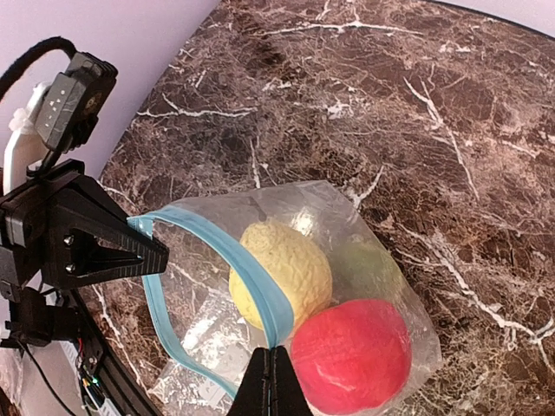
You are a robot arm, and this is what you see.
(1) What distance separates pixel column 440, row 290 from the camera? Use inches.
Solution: 9.3
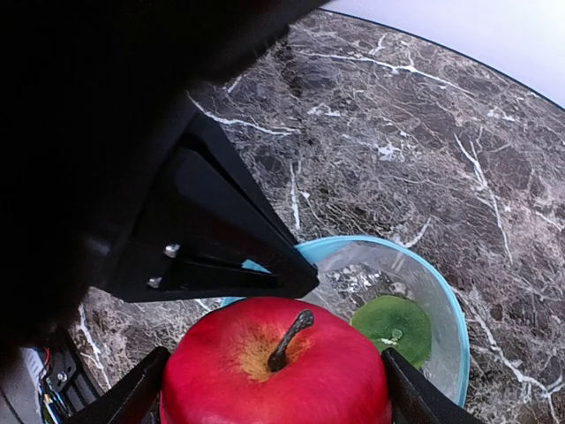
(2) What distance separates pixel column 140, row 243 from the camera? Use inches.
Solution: 3.4
